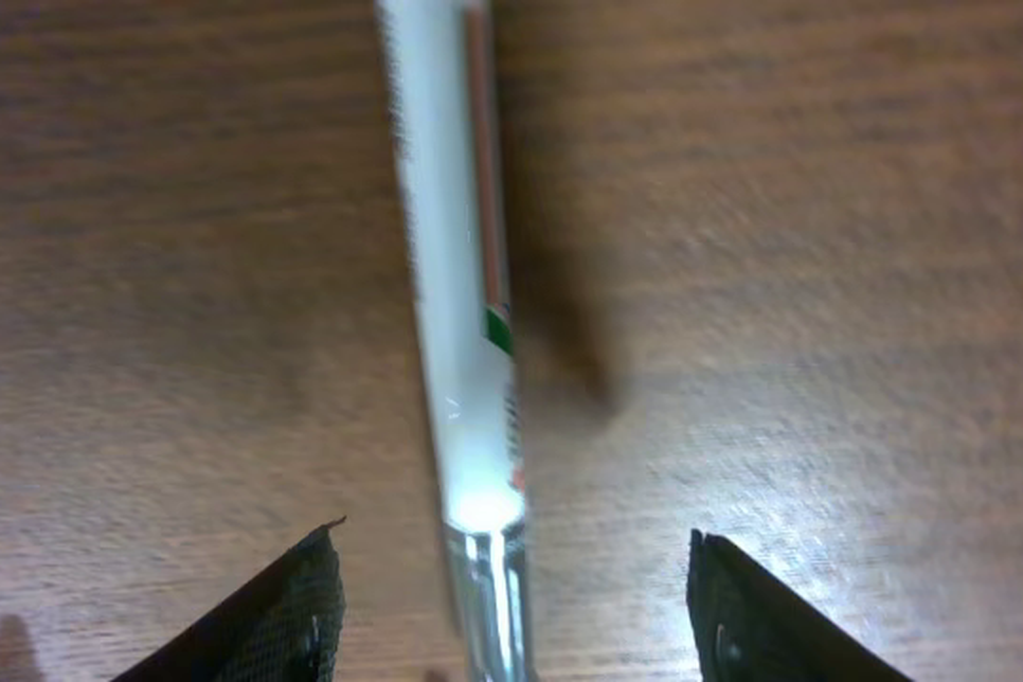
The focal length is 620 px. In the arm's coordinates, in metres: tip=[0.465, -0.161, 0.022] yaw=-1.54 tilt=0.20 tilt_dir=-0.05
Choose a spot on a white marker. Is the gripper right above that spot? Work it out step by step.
White marker: at (434, 29)
Spot straight below the gripper: (517, 511)
Offset right in the image: about -0.013 m
Offset up in the image: about 0.079 m
Image right, in the arm's axes = (cos(yaw), sin(yaw)) = (cos(-1.54), sin(-1.54)) = (0.031, -1.000)
Image up, in the arm's axes = (-sin(yaw), cos(yaw)) = (1.000, 0.031)
Move = offset right * image right + offset up * image up = -0.013 * (0.031, -1.000) + 0.079 * (1.000, 0.031) = (0.079, 0.015) m
Goal = tip + move = (0.465, -0.161) + (0.079, 0.015) = (0.544, -0.146) m
Distance to move = sqrt(0.079^2 + 0.015^2) = 0.080 m
Lined up (within 0.02 m)? 0.080 >= 0.02, so no
